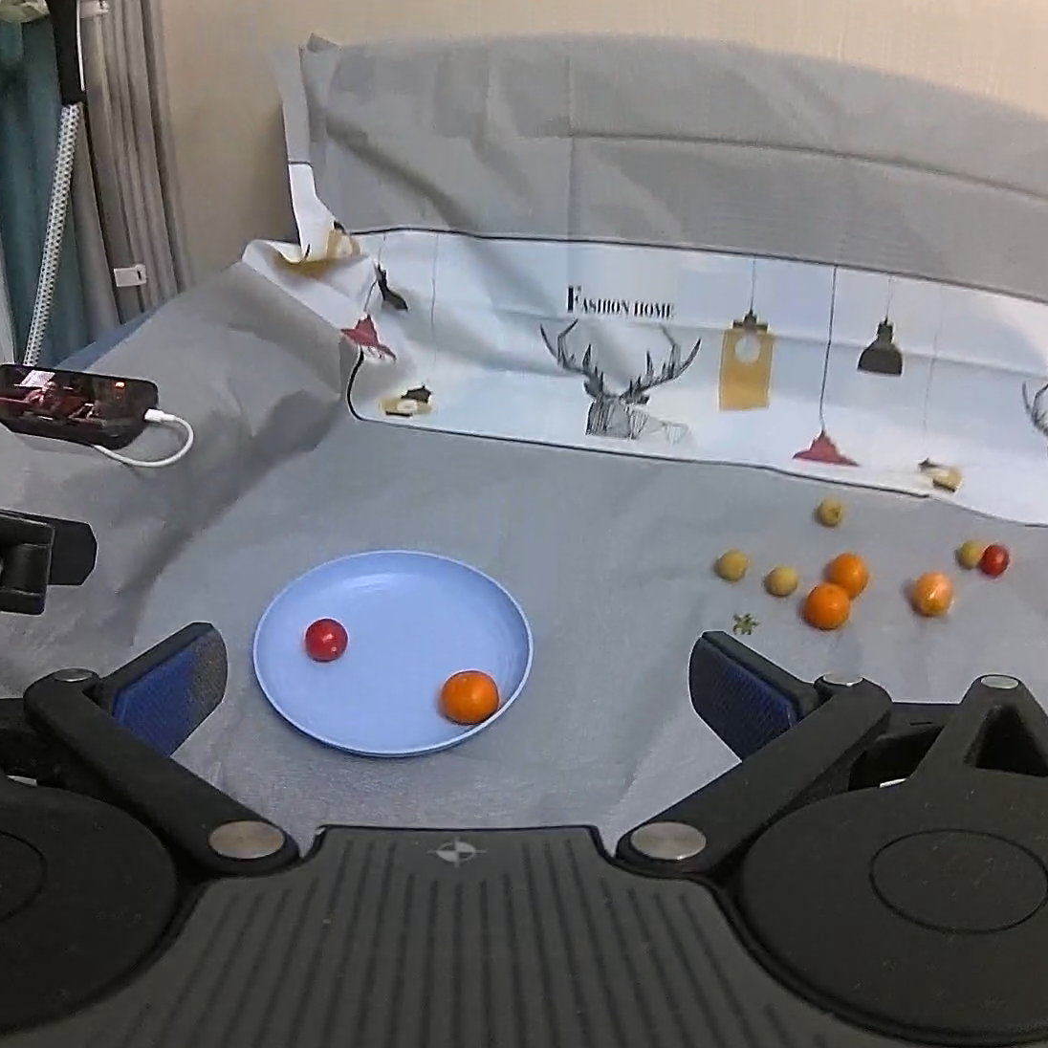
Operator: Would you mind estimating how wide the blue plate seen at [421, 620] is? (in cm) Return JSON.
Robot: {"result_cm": 20.0}
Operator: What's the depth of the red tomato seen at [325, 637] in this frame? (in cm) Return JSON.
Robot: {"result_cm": 49.9}
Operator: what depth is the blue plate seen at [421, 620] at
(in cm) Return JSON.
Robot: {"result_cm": 53.9}
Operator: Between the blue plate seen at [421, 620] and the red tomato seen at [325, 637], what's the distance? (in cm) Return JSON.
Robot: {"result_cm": 7.8}
